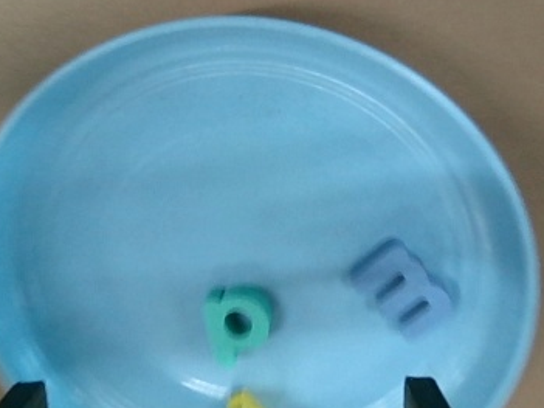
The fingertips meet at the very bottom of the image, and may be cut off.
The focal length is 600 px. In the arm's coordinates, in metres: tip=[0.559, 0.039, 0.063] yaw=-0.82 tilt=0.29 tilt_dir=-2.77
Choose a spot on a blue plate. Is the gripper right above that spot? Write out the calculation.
Blue plate: at (124, 141)
Where the gripper would land: (258, 267)
Error right in the image ≈ -0.046 m
Error up in the image ≈ 0.051 m
Image right, in the arm's axes = (cos(yaw), sin(yaw)) = (cos(-0.82), sin(-0.82)) = (0.682, -0.731)
Image up, in the arm's axes = (-sin(yaw), cos(yaw)) = (0.731, 0.682)
Move = error right × image right + error up × image up = -0.046 × (0.682, -0.731) + 0.051 × (0.731, 0.682) = (0.006, 0.068) m
Goal = tip + move = (0.559, 0.039) + (0.006, 0.068) = (0.565, 0.107) m
Distance to move = √(0.006² + 0.068²) = 0.068 m
Lined up (within 0.02 m)? 0.068 ≥ 0.02, so no
